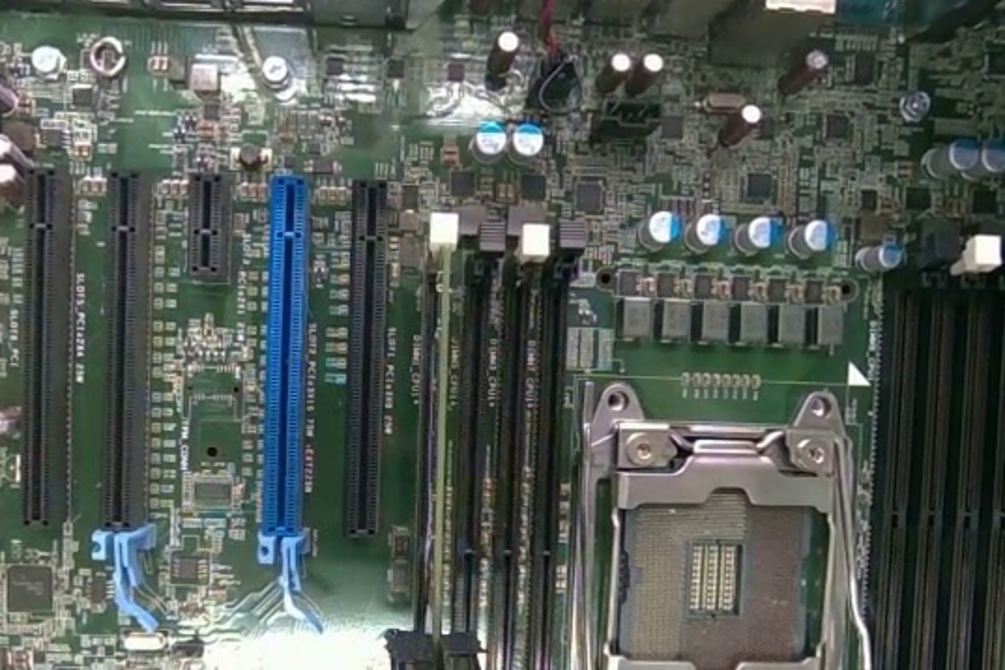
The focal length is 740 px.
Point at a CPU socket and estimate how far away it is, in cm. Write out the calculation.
Position in the image: (715, 614)
Edge pixels: (571, 568), (854, 578)
Apparent size = sqrt((854 - 571)^2 + (578 - 568)^2) = 283 px
Actual size ≈ 7.9 cm
Depth = focal length * actual size / apparent size = 740 * 7.9 / 283 = 20.7 cm
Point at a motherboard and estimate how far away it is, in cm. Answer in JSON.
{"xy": [266, 347], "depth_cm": 19.0}
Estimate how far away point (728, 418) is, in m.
0.199
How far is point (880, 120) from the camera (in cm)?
19.8
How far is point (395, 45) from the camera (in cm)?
19.3
